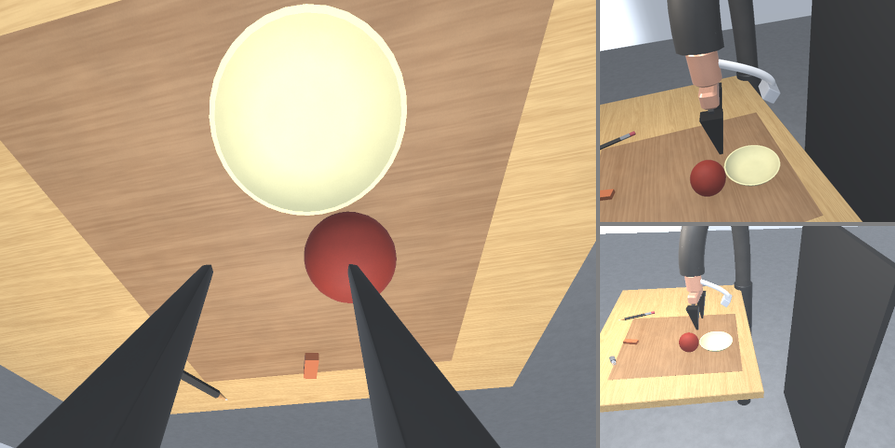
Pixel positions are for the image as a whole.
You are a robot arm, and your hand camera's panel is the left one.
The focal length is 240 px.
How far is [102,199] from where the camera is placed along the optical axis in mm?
195

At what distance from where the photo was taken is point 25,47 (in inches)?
5.54

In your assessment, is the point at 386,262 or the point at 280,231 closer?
the point at 386,262

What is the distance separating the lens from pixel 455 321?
0.907 ft

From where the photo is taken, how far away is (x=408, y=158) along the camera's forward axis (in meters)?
0.17

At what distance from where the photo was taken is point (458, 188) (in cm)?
18.7

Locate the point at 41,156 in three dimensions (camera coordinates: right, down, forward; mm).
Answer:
(-186, -49, 176)

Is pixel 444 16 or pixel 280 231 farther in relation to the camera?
pixel 280 231

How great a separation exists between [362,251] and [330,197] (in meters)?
0.05

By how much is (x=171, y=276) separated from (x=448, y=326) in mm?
311

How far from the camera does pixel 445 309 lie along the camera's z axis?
26.6 centimetres

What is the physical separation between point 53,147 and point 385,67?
8.88 inches

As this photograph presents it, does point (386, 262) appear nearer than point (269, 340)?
Yes

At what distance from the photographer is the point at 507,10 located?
130mm

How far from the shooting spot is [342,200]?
169 mm

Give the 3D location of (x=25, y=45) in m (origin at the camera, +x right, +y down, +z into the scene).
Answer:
(-0.158, -0.103, 0.140)

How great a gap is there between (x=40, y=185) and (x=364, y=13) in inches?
10.13
